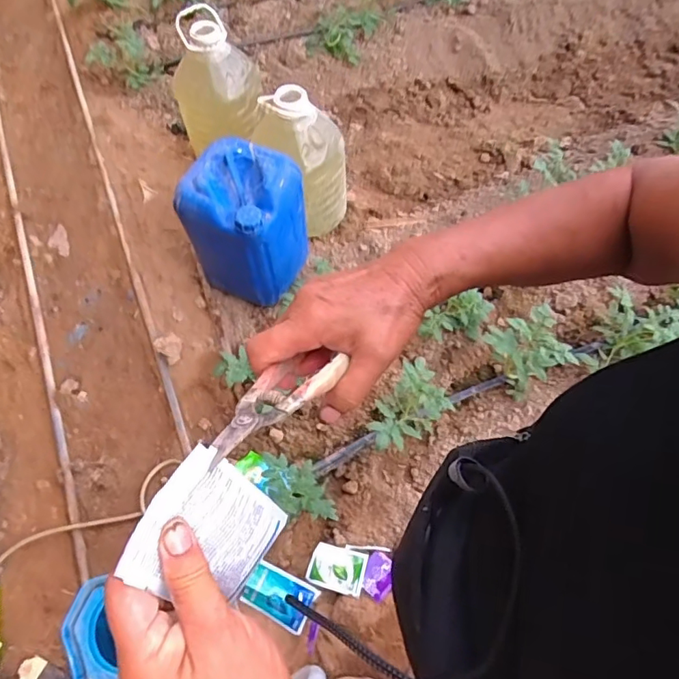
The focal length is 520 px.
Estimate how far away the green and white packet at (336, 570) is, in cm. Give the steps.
Edges: (309, 560), (364, 577)
Physical size ≈ 13.0 cm
Apparent size = √((364 - 309)² + (577 - 560)²) = 58 px
Distance from the camera = focal length × physical size / apparent size = 520 × 13.0 / 58 = 116.6 cm
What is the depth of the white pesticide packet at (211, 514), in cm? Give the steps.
Edges: (216, 450), (125, 585)
Physical size ≈ 9.8 cm
Apparent size = √((216 - 125)² + (585 - 450)²) = 163 px
Distance from the camera = focal length × physical size / apparent size = 520 × 9.8 / 163 = 31.3 cm
